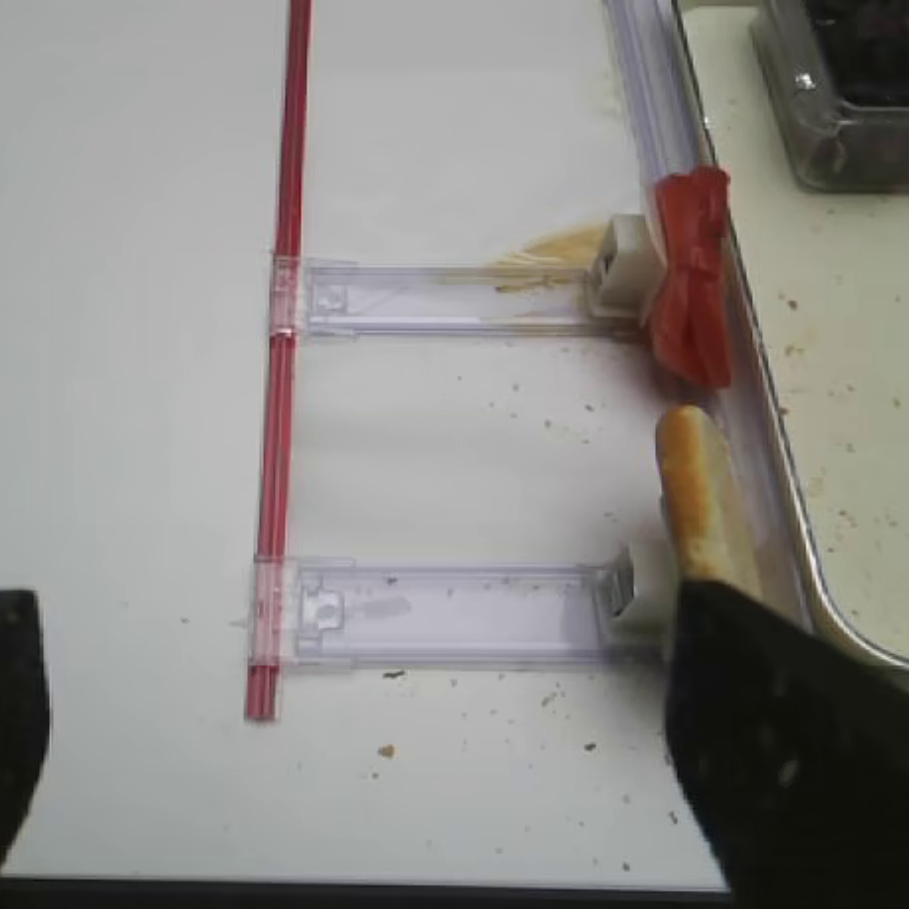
To grasp the red strip at pixel (x=278, y=436), the jaws have to slide left.
The forward offset of the red strip at pixel (x=278, y=436) from the gripper's fingertips along the tool axis is 24.7 cm.
